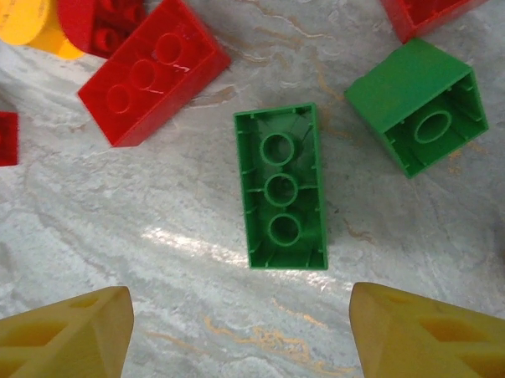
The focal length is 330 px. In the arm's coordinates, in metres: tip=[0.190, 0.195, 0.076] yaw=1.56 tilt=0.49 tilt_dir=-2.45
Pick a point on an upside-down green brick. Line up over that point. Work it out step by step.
Upside-down green brick: at (281, 186)
Going straight down, the gripper lands at: (274, 256)
Offset right in the image: about 0.002 m
Offset up in the image: about 0.028 m
Image right, in the arm's axes = (cos(yaw), sin(yaw)) = (cos(1.56), sin(1.56)) = (0.011, 1.000)
Image up, in the arm's axes = (-sin(yaw), cos(yaw)) = (-1.000, 0.011)
Move = offset right * image right + offset up * image up = 0.002 * (0.011, 1.000) + 0.028 * (-1.000, 0.011) = (-0.028, 0.002) m
New position = tip + move = (0.190, 0.195) + (-0.028, 0.002) = (0.162, 0.197) m
Distance to move = sqrt((-0.028)^2 + 0.002^2) = 0.028 m
Lined up before moving (within 0.02 m)? 0.028 >= 0.02, so no
